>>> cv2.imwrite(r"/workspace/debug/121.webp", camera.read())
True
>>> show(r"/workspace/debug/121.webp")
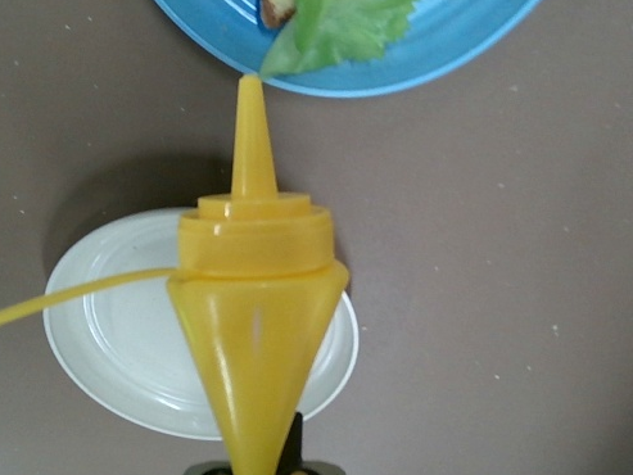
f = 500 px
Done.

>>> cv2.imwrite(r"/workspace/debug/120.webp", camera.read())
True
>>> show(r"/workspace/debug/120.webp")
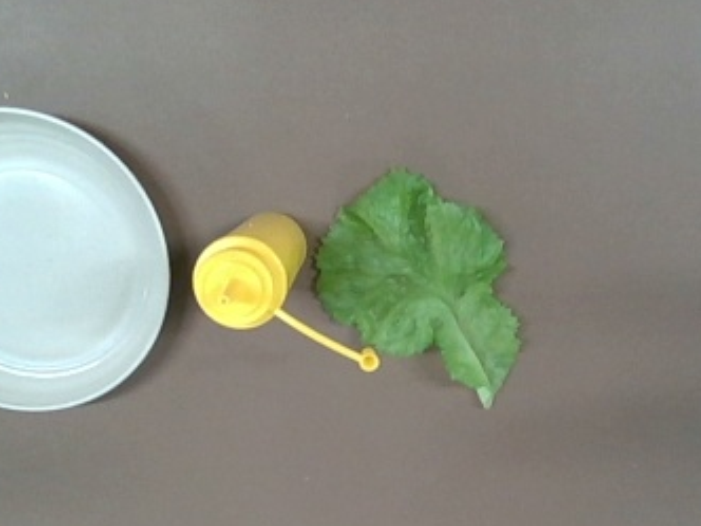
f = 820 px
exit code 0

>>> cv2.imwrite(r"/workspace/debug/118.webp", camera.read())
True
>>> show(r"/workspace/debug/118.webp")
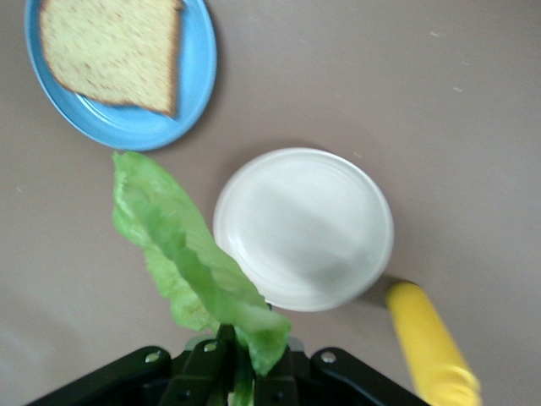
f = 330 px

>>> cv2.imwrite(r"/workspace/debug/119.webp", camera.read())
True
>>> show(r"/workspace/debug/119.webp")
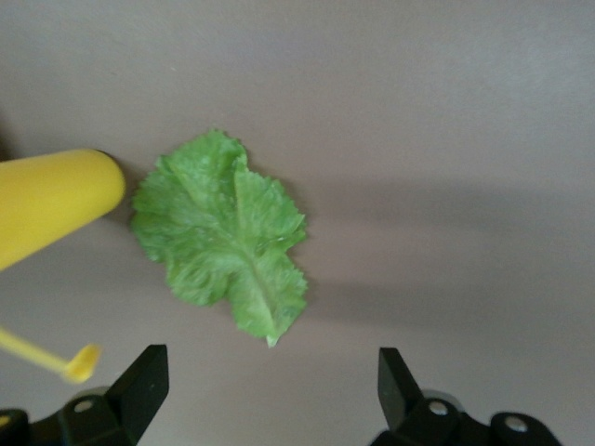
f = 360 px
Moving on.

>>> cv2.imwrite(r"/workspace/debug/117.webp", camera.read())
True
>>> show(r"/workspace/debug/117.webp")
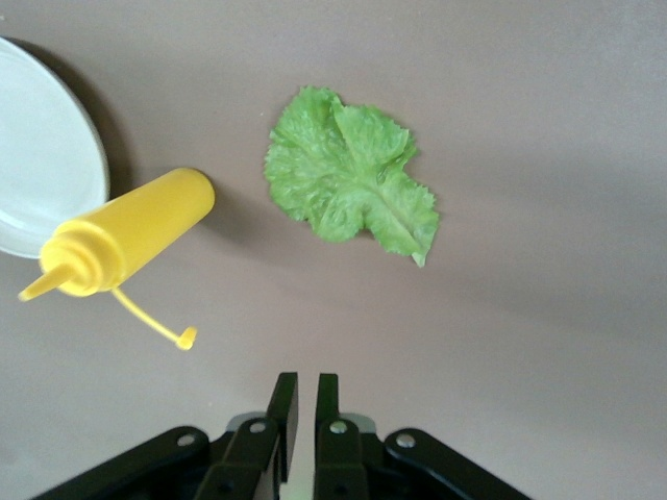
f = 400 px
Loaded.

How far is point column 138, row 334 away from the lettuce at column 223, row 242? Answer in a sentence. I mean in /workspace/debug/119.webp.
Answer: The Euclidean distance from point column 138, row 334 to the lettuce at column 223, row 242 measures 12.0 centimeters.
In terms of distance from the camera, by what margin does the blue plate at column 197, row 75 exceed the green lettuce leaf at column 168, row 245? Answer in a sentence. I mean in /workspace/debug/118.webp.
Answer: The extra depth of the blue plate at column 197, row 75 over the green lettuce leaf at column 168, row 245 is 20.0 centimeters.
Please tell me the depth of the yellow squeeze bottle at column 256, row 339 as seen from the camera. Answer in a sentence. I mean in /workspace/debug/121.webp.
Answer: The camera sees the yellow squeeze bottle at column 256, row 339 at a depth of 10.9 centimeters.
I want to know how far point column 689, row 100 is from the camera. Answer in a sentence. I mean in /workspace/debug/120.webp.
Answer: The distance from the camera to point column 689, row 100 comes out to 52.4 centimeters.
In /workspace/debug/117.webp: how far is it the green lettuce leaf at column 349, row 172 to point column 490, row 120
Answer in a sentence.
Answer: Measured in 3D, the distance from the green lettuce leaf at column 349, row 172 to point column 490, row 120 is 11.0 centimeters.
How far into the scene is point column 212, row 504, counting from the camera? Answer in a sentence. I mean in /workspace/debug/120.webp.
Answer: The range from the camera to point column 212, row 504 is 58.6 centimeters.
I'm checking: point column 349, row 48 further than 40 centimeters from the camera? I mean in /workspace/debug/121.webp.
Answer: nope
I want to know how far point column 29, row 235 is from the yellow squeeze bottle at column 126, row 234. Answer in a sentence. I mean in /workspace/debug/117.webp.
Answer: The actual distance between point column 29, row 235 and the yellow squeeze bottle at column 126, row 234 is close to 22.0 centimeters.
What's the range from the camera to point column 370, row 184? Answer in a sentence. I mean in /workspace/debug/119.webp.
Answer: The estimated depth of point column 370, row 184 from the camera is 25.7 centimeters.
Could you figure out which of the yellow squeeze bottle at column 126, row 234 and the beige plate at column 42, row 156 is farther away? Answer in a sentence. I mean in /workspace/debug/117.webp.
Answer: Between the beige plate at column 42, row 156 and the yellow squeeze bottle at column 126, row 234, the one that lies farther from the camera is the beige plate.
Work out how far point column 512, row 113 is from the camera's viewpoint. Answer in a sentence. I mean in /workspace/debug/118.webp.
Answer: From the lens, point column 512, row 113 is about 32.5 centimeters away.
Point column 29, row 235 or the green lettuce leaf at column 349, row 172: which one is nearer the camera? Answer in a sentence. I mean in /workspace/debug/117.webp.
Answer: Of the green lettuce leaf at column 349, row 172 and point column 29, row 235, the one nearer the lens is the green lettuce leaf at column 349, row 172.
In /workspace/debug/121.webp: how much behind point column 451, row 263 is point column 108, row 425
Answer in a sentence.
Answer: Taking point column 451, row 263 as the reference, point column 108, row 425 is farther away by 8.1 centimeters.
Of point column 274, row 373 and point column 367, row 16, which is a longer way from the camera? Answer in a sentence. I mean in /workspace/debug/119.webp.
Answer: As for point column 274, row 373 and point column 367, row 16, the farther away is point column 274, row 373.
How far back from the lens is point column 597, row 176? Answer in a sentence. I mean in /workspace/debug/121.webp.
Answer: Looking through the camera, point column 597, row 176 is about 28.7 centimeters away.
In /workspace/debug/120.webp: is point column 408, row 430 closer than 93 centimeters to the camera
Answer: yep
